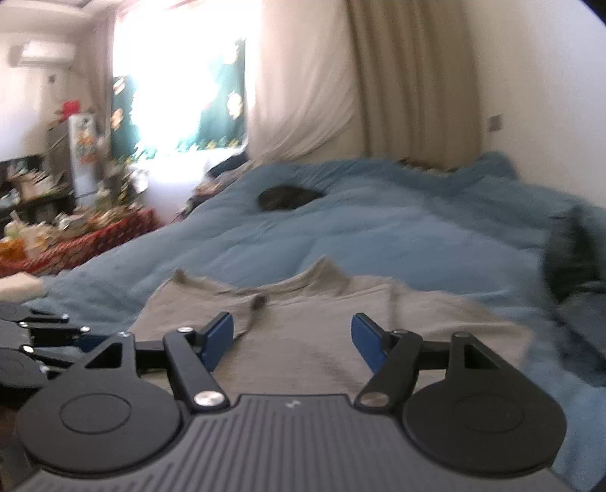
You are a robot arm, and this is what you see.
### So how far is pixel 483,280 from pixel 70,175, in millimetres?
Roughly 3015 millimetres

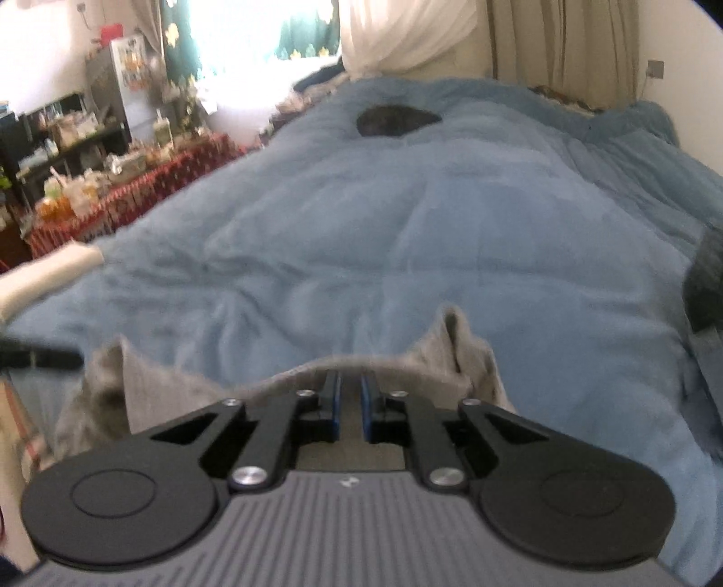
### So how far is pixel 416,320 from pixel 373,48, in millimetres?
Roughly 1799 millimetres

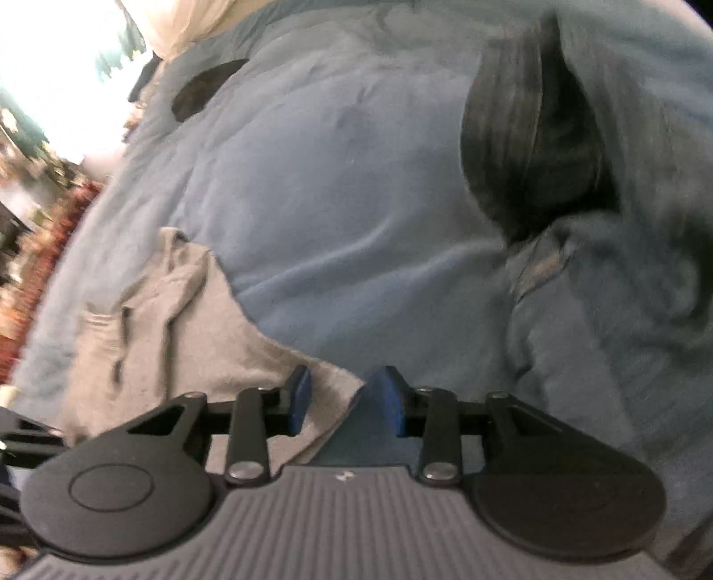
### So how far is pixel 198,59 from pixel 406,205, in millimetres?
Roughly 1414 millimetres

